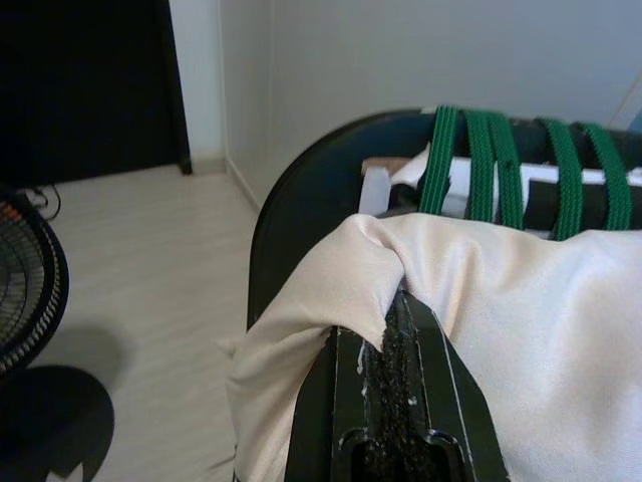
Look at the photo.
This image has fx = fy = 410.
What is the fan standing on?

The fan is standing on the pale floor.

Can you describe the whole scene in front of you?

I see an indoor room with a pale floor and light walls. Close to me is a dark, rounded surface with pale fabric and a row of green straps across it. A black fan stands at the left, and there is a large dark panel in the background.

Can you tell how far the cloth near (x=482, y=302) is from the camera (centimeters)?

The distance between the lens and the cloth near (x=482, y=302) is 10.8 cm.

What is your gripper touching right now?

A pale, cream-coloured cloth.

